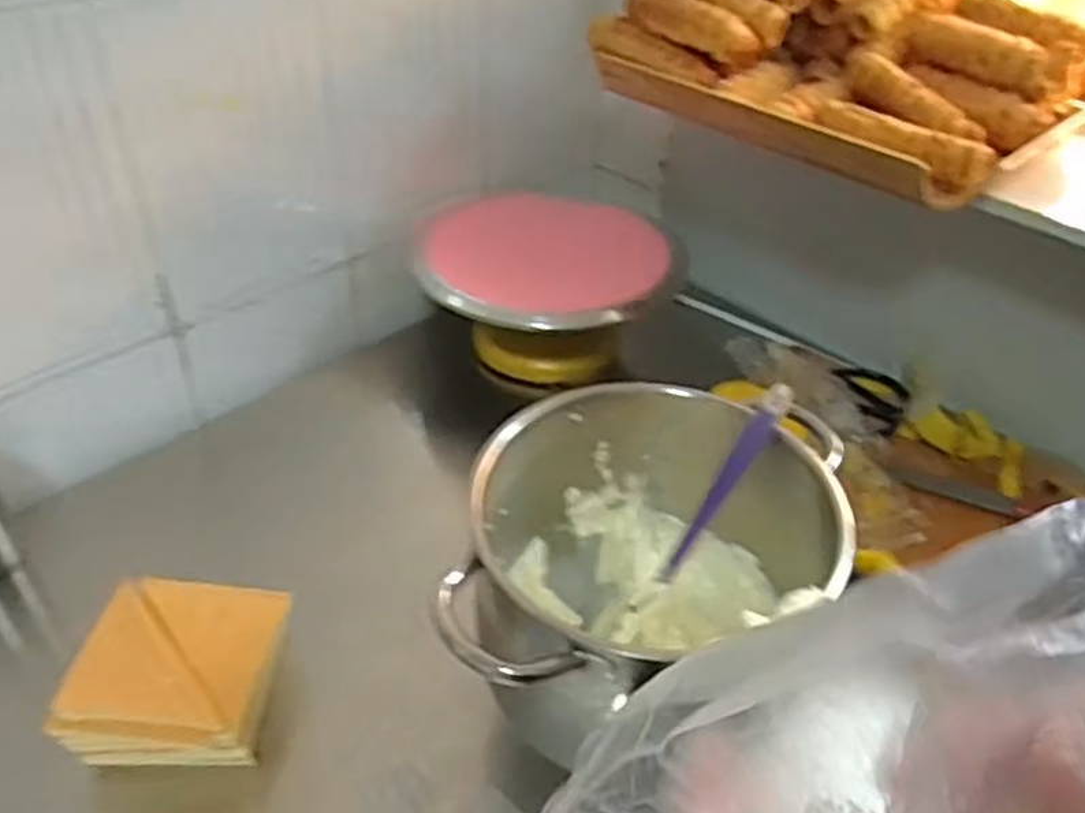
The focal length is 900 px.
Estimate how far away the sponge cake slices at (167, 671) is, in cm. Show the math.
Endpoints: (65, 673), (276, 673)
Real size ≈ 15.1 cm
Size in pixels = 276 − 65 = 211 px
Distance = focal length × real size ÷ size in pixels = 900 × 15.1 ÷ 211 = 64.4 cm
